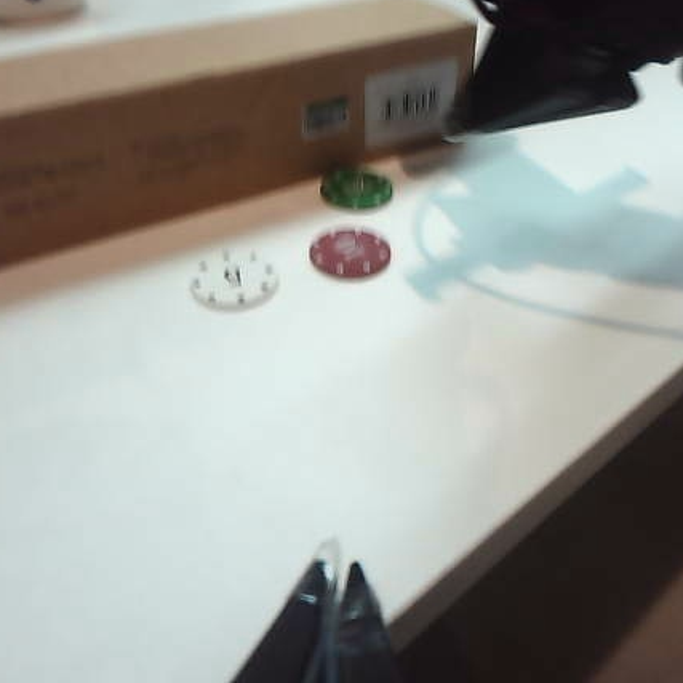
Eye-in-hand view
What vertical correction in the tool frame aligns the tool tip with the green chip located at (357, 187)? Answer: down 54mm
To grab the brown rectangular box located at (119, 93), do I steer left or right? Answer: left
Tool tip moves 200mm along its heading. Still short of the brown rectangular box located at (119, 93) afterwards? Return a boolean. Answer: true
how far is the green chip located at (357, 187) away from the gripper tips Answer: roughly 305mm
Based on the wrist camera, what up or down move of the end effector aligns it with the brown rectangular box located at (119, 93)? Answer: up 7mm
